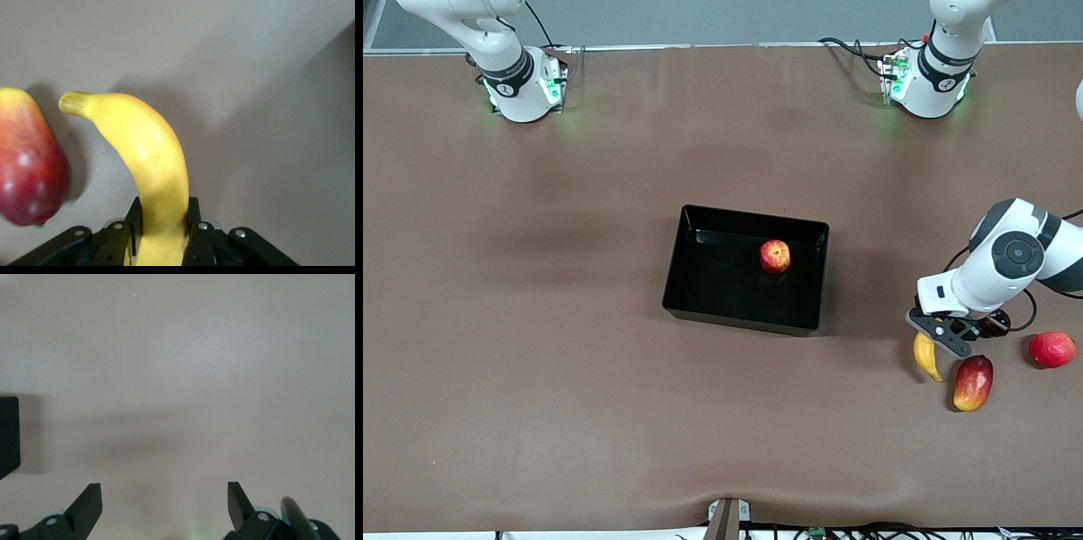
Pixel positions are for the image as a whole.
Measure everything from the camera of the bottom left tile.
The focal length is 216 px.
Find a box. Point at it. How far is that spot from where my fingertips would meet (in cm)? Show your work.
Where the fingertips would meet: at (164, 485), depth ≈ 16.4 cm
Box: at (8, 434), depth ≈ 59.1 cm
Forward = object depth − fingertip depth = 59.1 − 16.4 = 42.7 cm
Right of the fingertips ≈ -46.2 cm
Down from the fingertips ≈ 1.6 cm
Total distance = √(forward² + right² + down²) = √(42.7² + (-46.2)² + 1.6²) = 62.9 cm
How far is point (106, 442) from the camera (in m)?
0.658
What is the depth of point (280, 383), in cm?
63.0
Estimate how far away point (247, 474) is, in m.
0.672
